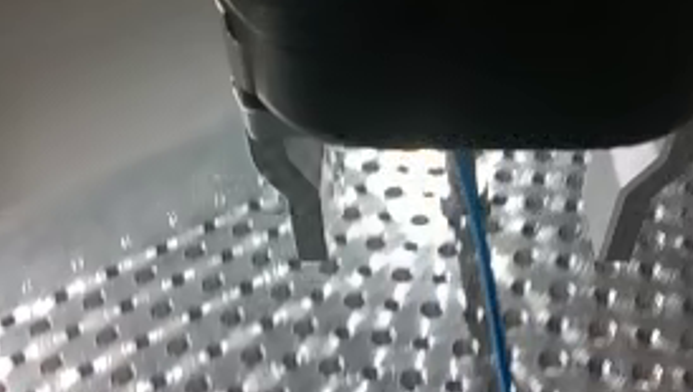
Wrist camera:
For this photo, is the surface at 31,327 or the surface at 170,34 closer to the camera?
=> The surface at 31,327
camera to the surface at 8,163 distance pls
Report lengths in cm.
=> 157.2 cm
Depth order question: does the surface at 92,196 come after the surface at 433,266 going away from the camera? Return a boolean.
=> True
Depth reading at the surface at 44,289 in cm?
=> 30.6 cm
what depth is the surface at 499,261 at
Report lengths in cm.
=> 27.3 cm
